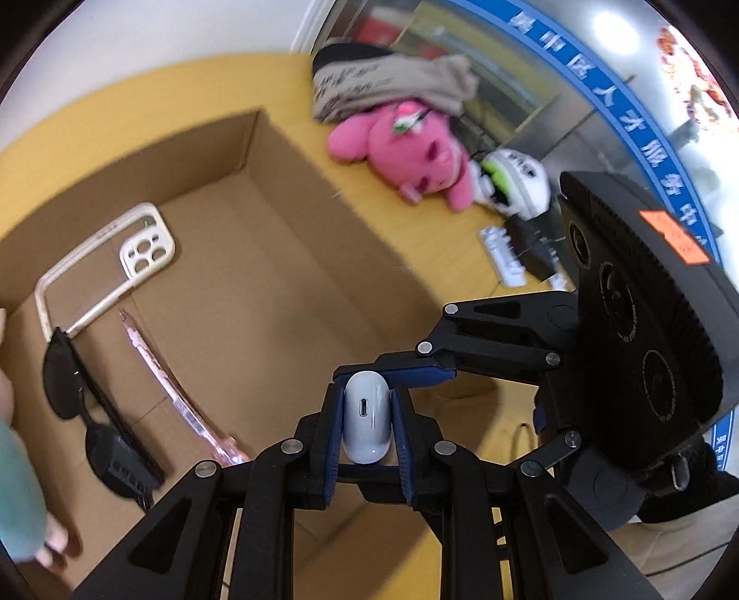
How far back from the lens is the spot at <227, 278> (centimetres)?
22.0 centimetres
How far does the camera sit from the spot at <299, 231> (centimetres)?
26.0 centimetres
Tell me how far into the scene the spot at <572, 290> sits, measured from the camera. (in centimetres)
55.2 centimetres
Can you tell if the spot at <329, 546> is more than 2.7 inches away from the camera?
yes
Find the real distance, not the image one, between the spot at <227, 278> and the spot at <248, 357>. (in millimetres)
71 millimetres
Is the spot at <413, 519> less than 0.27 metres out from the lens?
yes
